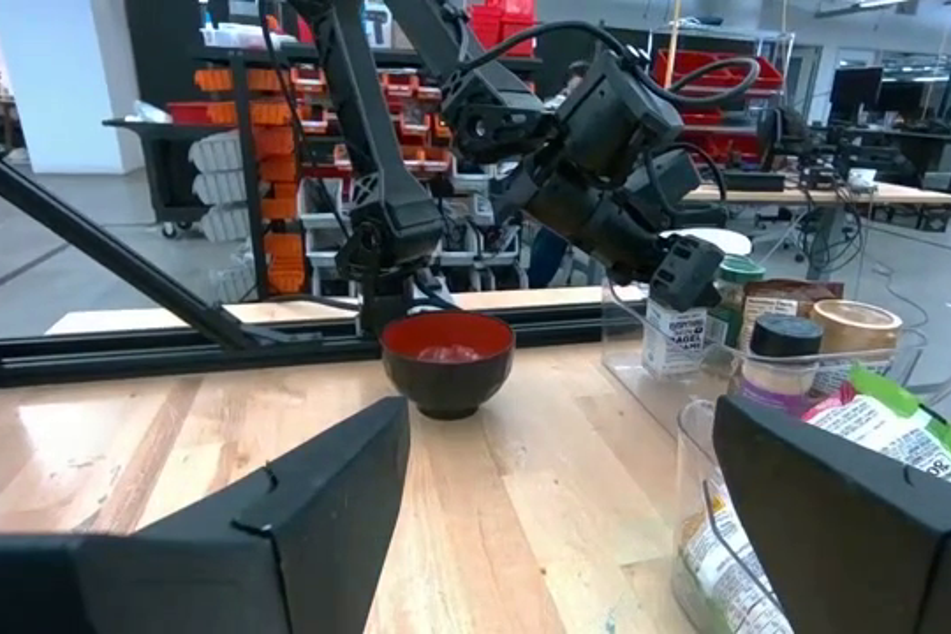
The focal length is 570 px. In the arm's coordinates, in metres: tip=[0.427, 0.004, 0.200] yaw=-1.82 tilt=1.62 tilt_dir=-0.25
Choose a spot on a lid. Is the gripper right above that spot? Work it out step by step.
Lid: pixel (786, 335)
Where the gripper would land: below the picture
Gap right in the picture ≈ 0.177 m
Gap up in the picture ≈ 0.261 m
Picture right, in the arm's axes = (cos(yaw), sin(yaw)) = (cos(-1.82), sin(-1.82)) = (-0.247, -0.969)
Picture up, in the arm's axes = (-sin(yaw), cos(yaw)) = (0.969, -0.247)
Move = gap right × picture right + gap up × picture up = 0.177 × (-0.247, -0.969) + 0.261 × (0.969, -0.247) = (0.209, -0.236) m
New position = tip + move = (0.427, 0.004) + (0.209, -0.236) = (0.636, -0.232) m
Length of the move = √(0.209² + (-0.236)²) = 0.315 m
Lined up (within 0.02 m)? 0.315 ≥ 0.02, so no
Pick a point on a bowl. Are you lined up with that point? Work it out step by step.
Bowl: pixel (444, 346)
Where the gripper would land: below the picture
Gap right in the picture ≈ -0.068 m
Gap up in the picture ≈ 0.397 m
Picture right, in the arm's axes = (cos(yaw), sin(yaw)) = (cos(-1.82), sin(-1.82)) = (-0.247, -0.969)
Picture up, in the arm's axes = (-sin(yaw), cos(yaw)) = (0.969, -0.247)
Move = gap right × picture right + gap up × picture up = -0.068 × (-0.247, -0.969) + 0.397 × (0.969, -0.247) = (0.401, -0.032) m
New position = tip + move = (0.427, 0.004) + (0.401, -0.032) = (0.828, -0.028) m
Length of the move = √(0.401² + (-0.032)²) = 0.402 m
Lined up (within 0.02 m)? 0.402 ≥ 0.02, so no
